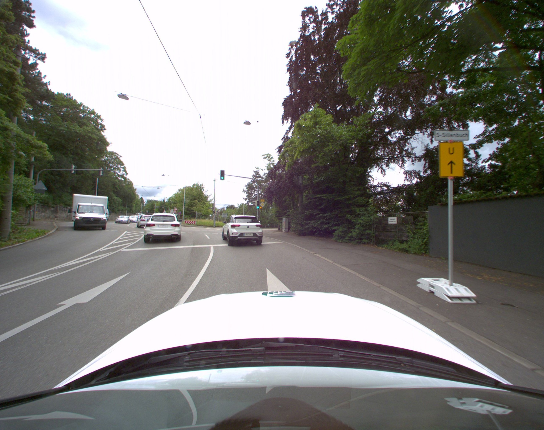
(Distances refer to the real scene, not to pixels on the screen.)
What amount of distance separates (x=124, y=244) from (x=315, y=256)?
32.7 ft

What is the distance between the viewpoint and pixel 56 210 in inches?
1198

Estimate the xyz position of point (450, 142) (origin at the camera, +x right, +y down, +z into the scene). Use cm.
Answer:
(329, -132, 384)

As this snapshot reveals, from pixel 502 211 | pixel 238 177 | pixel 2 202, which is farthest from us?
pixel 238 177

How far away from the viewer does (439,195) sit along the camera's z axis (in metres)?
11.4

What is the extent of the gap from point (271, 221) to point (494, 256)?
169 feet

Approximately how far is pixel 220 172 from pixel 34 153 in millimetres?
12175

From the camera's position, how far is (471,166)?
991cm

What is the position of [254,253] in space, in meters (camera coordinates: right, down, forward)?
(-0.85, 1.59, 8.25)

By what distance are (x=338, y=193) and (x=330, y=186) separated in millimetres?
1201

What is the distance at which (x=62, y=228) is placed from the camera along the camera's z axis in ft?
57.4

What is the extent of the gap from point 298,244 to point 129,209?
3160 inches

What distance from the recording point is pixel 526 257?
496cm

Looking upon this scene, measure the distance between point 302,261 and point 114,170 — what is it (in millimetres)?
94223

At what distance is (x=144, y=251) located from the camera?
8818 millimetres

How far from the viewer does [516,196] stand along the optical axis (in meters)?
5.12

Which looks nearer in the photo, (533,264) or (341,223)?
(533,264)

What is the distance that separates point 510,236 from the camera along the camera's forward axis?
17.2 ft

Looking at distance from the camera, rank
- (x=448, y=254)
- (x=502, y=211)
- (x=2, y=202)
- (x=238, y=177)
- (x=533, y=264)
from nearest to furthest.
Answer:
1. (x=533, y=264)
2. (x=502, y=211)
3. (x=448, y=254)
4. (x=2, y=202)
5. (x=238, y=177)

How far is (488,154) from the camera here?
10.6 m

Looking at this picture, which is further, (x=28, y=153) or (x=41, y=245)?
(x=41, y=245)

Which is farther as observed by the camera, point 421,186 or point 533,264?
point 421,186

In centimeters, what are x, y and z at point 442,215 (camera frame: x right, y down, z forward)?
(578, 6, 706)
